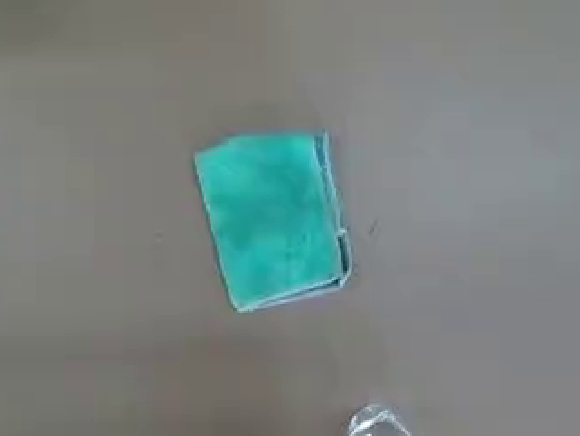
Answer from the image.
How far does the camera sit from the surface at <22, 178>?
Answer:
66.3 centimeters
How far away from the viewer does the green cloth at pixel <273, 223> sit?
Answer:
62.7 centimeters
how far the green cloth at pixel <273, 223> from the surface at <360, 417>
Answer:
19.6 centimeters
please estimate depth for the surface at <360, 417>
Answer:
63.3 centimeters
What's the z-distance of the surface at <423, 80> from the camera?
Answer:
63.5 centimeters
